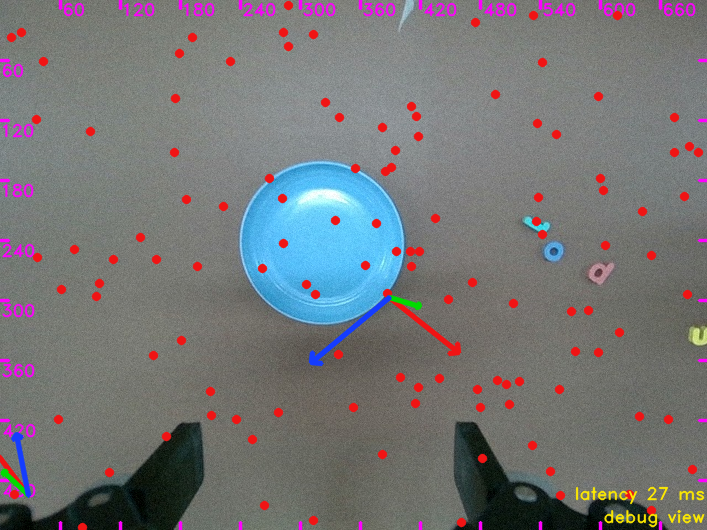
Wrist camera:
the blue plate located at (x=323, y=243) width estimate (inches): 7.9
